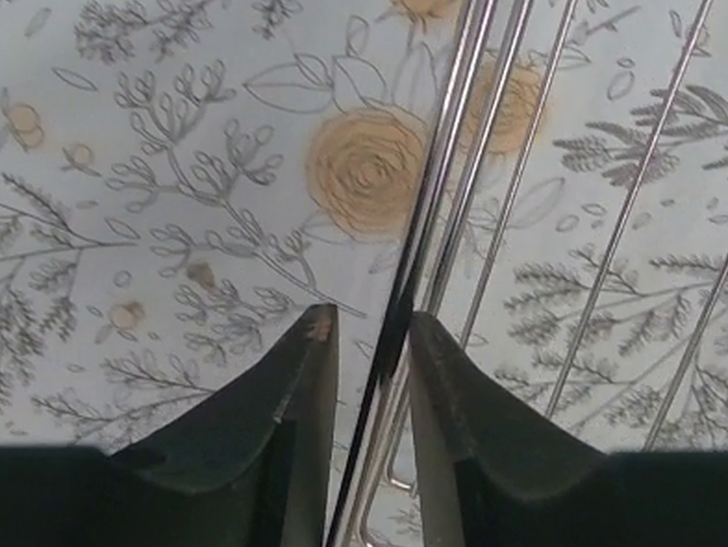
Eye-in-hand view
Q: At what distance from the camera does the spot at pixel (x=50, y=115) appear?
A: 219 mm.
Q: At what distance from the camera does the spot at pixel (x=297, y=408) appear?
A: 93 mm.
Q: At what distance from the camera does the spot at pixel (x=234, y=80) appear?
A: 209 mm.
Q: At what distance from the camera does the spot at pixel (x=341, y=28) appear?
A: 201 mm.
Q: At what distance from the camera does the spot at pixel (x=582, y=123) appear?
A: 203 mm.
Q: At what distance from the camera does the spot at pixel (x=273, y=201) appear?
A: 222 mm.
